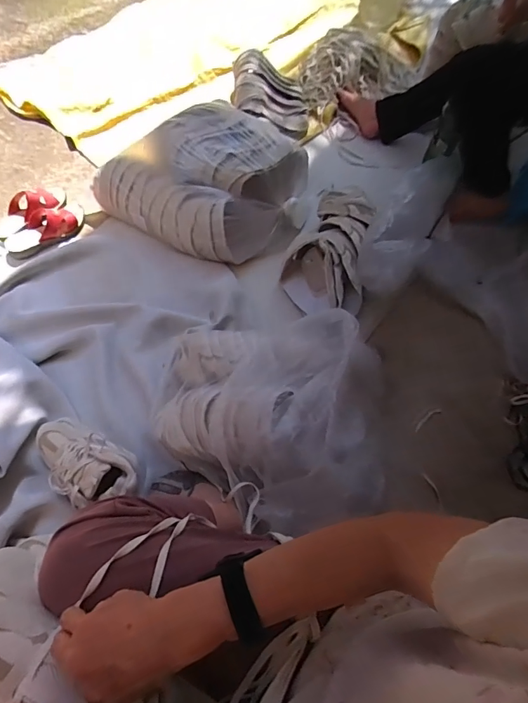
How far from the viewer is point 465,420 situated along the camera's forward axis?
104.2cm

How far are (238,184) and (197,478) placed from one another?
2.379 ft

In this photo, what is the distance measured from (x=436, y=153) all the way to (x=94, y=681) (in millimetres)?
1548

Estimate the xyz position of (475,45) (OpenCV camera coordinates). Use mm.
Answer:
(544, -788, 1152)

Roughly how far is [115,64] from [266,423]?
1692mm

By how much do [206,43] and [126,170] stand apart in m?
1.064

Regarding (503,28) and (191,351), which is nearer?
(191,351)

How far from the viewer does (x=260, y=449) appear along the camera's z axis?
718 millimetres

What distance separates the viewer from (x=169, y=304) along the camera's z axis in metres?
1.065

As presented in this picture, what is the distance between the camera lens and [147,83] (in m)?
1.636

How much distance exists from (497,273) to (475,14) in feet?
2.259

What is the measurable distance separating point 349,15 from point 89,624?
2.426 metres

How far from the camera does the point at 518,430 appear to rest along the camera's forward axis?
100.1 centimetres

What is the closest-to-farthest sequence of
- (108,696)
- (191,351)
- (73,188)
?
(108,696), (191,351), (73,188)

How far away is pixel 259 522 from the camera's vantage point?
70.3 cm

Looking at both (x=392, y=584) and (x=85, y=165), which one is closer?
(x=392, y=584)

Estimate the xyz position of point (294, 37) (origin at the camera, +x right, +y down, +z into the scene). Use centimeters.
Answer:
(12.1, -128.3, 180.0)

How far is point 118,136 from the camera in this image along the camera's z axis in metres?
1.435

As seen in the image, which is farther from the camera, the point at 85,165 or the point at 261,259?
the point at 85,165

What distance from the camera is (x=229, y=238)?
115.8 centimetres

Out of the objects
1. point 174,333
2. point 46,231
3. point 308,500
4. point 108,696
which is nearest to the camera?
point 108,696

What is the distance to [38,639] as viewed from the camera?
0.383m

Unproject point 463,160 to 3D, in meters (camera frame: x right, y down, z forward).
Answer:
(0.587, -0.560, 1.297)
